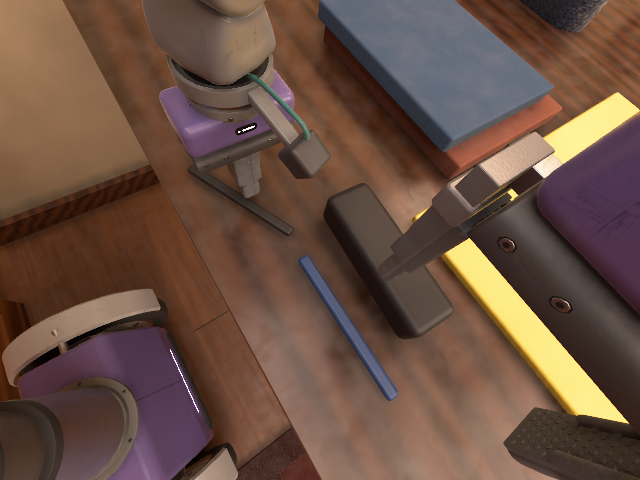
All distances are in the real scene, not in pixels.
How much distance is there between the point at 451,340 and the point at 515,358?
79mm

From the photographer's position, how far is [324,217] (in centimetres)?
34.4

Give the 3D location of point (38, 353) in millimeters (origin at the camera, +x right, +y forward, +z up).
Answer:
(-615, 600, -248)

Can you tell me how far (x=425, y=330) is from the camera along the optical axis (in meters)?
0.271

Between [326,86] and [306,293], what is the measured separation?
1.126ft

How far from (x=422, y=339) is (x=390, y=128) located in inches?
12.39

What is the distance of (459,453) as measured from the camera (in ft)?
0.907

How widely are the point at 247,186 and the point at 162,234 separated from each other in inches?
37.69

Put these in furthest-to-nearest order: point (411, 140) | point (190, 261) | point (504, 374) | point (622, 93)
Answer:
point (190, 261) → point (622, 93) → point (411, 140) → point (504, 374)

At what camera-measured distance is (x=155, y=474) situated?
54.0 cm

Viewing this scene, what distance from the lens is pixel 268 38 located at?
0.563 ft

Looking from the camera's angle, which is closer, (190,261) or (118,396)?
(118,396)

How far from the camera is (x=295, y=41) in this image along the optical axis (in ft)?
1.590

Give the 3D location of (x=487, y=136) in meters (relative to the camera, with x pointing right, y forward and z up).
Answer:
(0.249, 0.408, 0.154)

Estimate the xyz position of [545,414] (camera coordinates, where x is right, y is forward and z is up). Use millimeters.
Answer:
(112, 137, -87)

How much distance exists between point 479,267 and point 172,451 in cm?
71.4

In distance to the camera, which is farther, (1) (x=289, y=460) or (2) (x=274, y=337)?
(1) (x=289, y=460)

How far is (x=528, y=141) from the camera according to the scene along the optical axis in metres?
0.083

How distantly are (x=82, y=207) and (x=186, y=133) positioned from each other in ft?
3.913

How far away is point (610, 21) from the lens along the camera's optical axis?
66.8 centimetres

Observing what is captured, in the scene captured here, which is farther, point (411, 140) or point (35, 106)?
point (35, 106)

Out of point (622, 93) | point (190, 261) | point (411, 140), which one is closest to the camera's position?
point (411, 140)

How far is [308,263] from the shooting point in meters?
0.321
